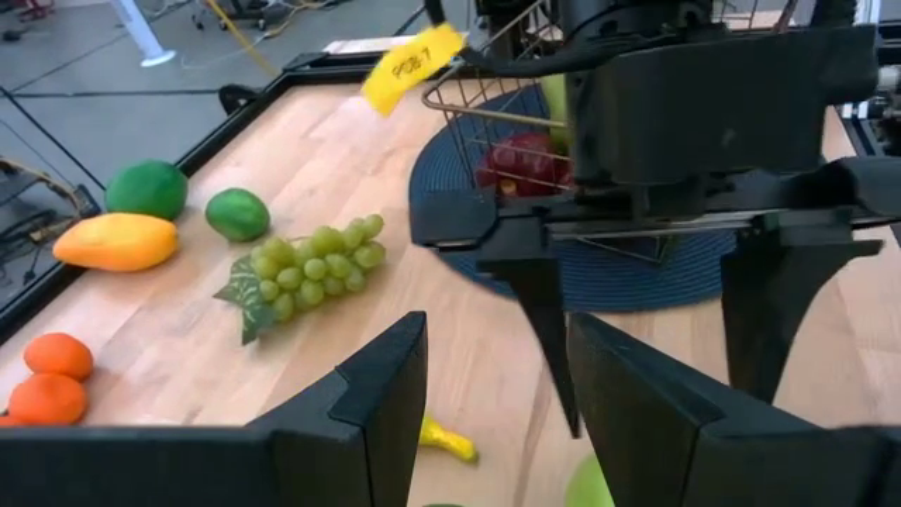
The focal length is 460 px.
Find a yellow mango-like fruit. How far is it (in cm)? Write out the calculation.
Position in the image: (117, 241)
Opposite edges: (55, 242), (176, 242)
Span in the image = 176 − 55 = 121 px
Physical span ≈ 11.3 cm
Depth = focal length × physical span / span in the image = 460 × 11.3 / 121 = 43.0 cm
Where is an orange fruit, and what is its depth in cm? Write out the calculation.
Position in the image: (58, 354)
Opposite edges: (56, 372), (63, 333)
Span in the image = √((63 − 56)² + (372 − 333)²) = 40 px
Physical span ≈ 3.0 cm
Depth = focal length × physical span / span in the image = 460 × 3.0 / 40 = 34.5 cm
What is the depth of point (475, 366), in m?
0.317
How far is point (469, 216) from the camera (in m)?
0.163
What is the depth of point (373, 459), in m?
0.064
